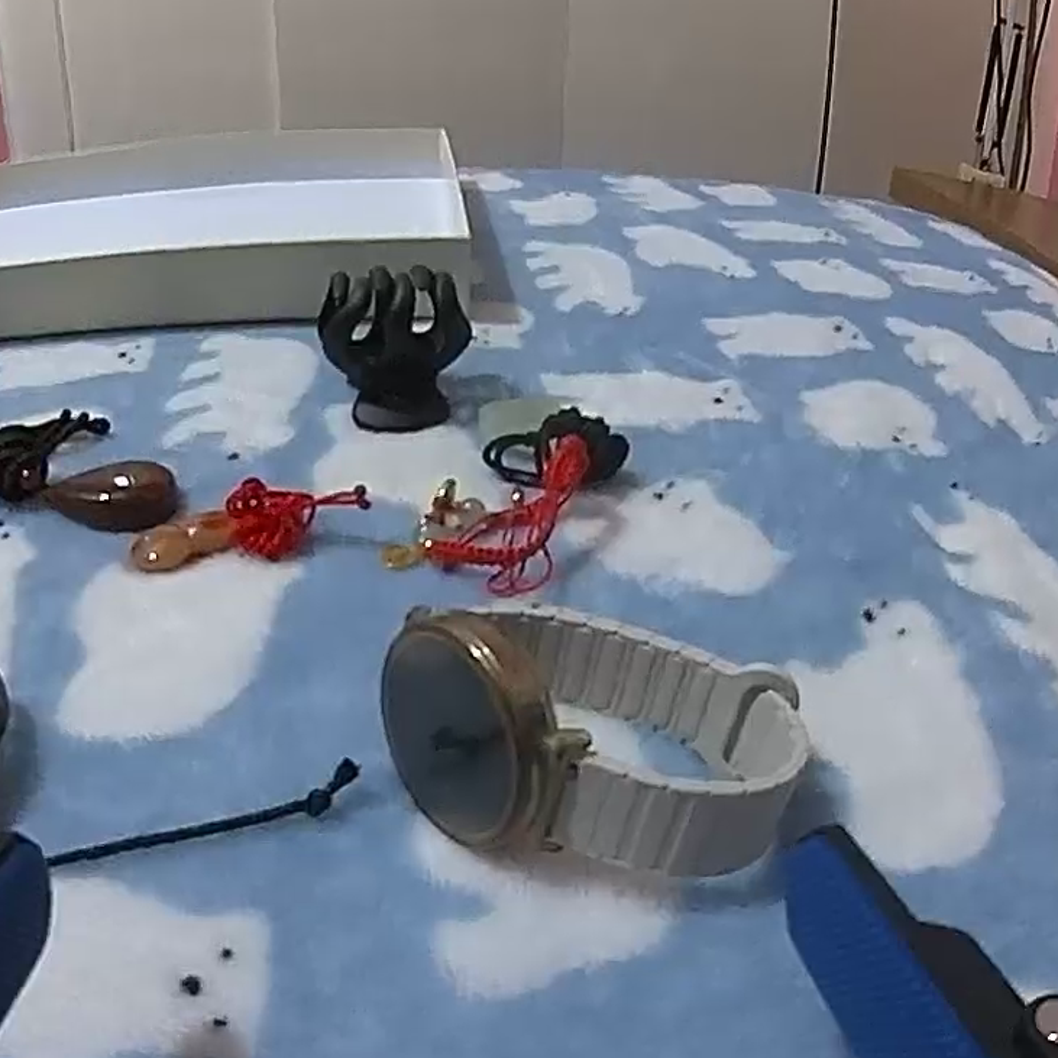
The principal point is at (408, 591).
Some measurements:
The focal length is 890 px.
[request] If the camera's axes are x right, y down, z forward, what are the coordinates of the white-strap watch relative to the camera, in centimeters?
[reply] (0.9, 1.9, 14.7)
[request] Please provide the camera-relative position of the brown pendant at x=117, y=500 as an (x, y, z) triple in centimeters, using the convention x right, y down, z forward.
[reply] (-8.2, -2.0, 23.8)
